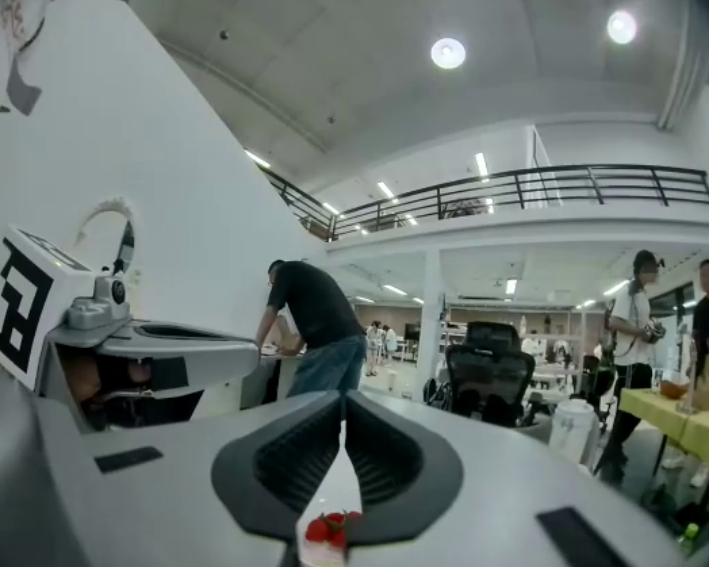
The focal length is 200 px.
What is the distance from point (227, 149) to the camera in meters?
1.56

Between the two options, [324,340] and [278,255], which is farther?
[278,255]

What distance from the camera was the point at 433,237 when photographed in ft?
10.60

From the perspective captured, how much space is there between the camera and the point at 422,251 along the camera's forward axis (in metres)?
3.30

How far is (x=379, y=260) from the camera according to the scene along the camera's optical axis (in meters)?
4.09

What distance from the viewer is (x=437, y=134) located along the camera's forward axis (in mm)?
3752

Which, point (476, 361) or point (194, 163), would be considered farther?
point (194, 163)

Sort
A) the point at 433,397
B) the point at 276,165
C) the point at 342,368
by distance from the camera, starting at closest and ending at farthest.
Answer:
the point at 342,368, the point at 433,397, the point at 276,165

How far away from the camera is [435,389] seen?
8.596 ft

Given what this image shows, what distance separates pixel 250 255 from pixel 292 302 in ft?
2.73

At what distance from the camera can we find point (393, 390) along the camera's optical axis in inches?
153.61

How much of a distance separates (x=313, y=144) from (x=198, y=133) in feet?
14.60

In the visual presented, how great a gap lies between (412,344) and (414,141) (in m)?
6.92

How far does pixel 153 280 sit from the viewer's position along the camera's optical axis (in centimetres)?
101.1

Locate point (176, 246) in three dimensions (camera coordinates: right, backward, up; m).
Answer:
(-1.265, -1.162, 0.277)

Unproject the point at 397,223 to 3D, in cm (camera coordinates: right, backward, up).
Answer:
(91.8, -429.2, 127.9)

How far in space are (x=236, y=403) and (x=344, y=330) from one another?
2.916 ft

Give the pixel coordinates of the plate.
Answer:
(324, 551)
